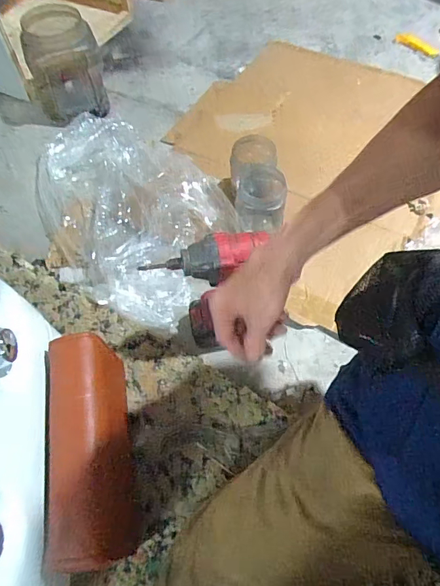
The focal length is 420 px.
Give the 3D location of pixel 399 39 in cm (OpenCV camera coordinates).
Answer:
(53.1, -75.0, 123.3)

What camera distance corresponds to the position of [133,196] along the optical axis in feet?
2.953

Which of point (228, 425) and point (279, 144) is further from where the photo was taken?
point (279, 144)

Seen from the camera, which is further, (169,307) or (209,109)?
(209,109)

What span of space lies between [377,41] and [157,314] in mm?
1097

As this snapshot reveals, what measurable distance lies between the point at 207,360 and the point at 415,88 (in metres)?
0.938

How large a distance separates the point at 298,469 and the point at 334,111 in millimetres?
948

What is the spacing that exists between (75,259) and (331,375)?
0.546m

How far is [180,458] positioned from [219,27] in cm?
128.9

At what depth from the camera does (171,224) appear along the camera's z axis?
845 millimetres

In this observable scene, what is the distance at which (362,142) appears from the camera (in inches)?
40.78

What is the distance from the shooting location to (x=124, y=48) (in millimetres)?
1315

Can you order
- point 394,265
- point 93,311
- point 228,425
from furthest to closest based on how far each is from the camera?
point 93,311, point 228,425, point 394,265

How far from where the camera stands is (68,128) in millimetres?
1060

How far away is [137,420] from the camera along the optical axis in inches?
25.99

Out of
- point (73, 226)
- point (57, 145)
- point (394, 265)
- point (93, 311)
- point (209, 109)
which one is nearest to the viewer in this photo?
point (394, 265)

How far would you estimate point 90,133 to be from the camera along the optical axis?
3.347 feet

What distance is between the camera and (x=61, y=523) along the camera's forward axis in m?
0.447

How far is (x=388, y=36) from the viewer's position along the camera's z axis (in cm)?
130.7

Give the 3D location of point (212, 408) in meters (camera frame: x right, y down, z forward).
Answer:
(-0.012, 0.184, 0.665)

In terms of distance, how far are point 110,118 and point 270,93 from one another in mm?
437

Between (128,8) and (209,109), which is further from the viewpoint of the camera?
(128,8)

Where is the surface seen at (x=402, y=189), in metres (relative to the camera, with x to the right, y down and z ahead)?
(0.174, -0.098, 0.398)
